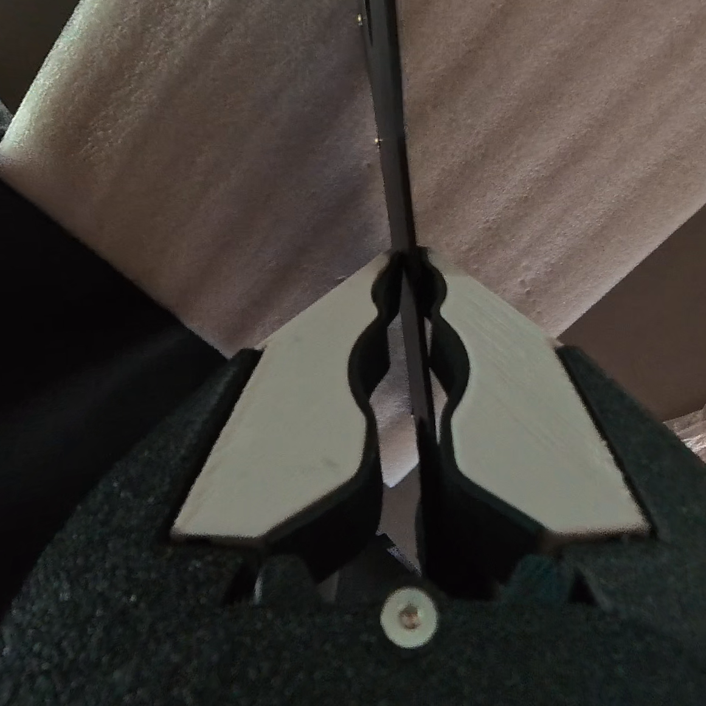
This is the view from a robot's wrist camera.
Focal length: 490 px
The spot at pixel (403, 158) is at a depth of 4.3 in.
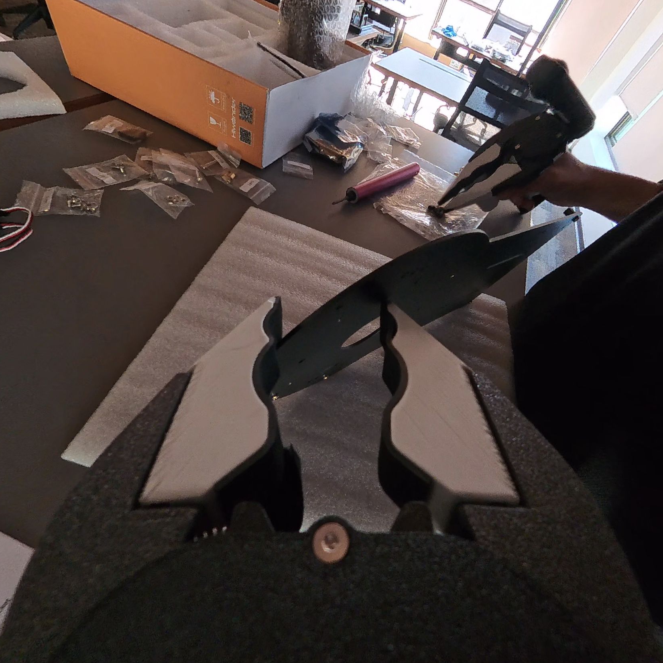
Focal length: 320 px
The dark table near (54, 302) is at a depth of 9.6 in.
